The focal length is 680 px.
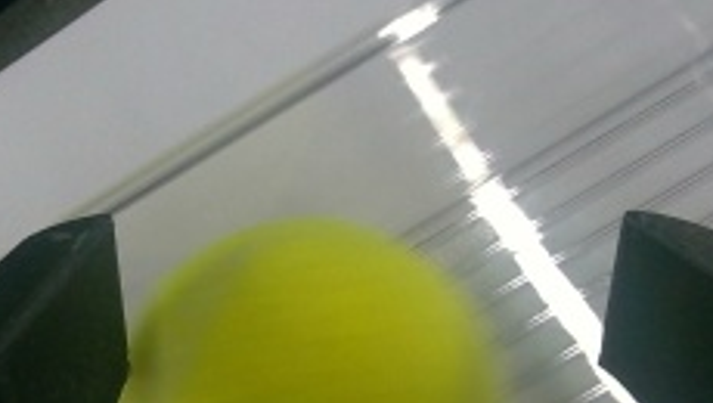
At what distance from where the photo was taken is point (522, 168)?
0.578ft

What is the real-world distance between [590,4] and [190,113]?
0.118 m

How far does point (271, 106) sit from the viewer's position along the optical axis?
20.1cm

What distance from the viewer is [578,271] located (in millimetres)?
163

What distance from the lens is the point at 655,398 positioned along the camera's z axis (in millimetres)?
90

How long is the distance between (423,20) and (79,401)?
0.501 ft

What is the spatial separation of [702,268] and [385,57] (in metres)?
0.131

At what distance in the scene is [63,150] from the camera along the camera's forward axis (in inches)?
8.36

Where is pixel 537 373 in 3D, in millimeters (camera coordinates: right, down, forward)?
(42, 40, 155)

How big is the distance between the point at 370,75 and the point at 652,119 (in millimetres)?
75

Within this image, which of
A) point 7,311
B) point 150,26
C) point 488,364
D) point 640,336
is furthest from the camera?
point 150,26

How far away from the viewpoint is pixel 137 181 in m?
0.201

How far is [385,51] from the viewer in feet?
0.656

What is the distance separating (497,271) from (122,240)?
0.107m

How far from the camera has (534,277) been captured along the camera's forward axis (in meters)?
0.165

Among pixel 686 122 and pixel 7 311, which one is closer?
pixel 7 311

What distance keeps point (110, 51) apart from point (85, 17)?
0.065 feet

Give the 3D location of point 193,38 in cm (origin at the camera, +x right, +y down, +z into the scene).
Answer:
(-5.2, -5.2, 21.8)

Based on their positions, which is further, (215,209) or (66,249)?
(215,209)

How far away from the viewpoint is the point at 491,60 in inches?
7.53

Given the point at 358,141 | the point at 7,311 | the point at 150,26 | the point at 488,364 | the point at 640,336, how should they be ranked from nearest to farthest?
the point at 7,311 < the point at 640,336 < the point at 488,364 < the point at 358,141 < the point at 150,26

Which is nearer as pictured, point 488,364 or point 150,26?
point 488,364

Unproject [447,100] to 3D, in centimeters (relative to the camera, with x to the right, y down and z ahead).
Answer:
(2.5, -2.7, 18.9)
